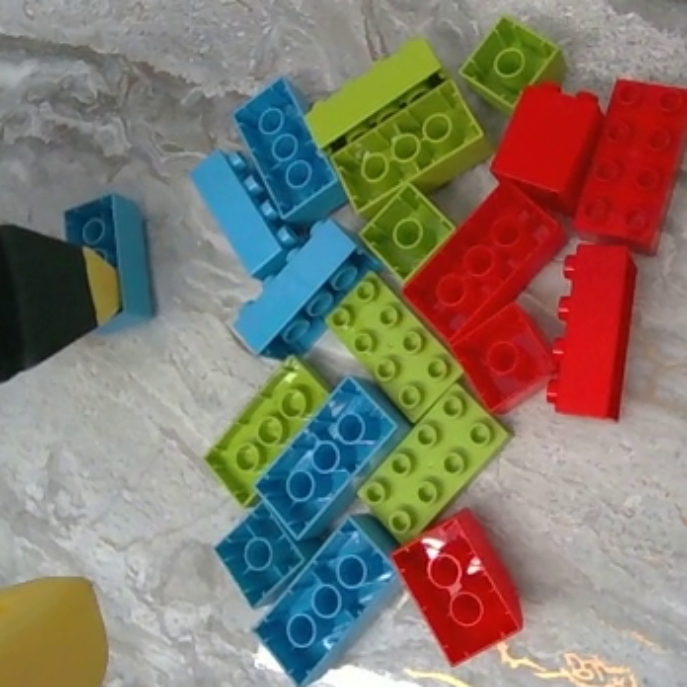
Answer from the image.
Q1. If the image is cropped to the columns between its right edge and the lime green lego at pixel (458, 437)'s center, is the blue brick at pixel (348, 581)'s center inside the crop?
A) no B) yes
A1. A

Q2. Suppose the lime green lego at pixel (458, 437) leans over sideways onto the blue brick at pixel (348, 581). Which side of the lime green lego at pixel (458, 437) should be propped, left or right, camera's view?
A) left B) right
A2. A

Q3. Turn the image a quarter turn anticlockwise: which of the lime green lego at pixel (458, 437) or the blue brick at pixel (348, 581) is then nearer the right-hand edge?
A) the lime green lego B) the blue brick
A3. B

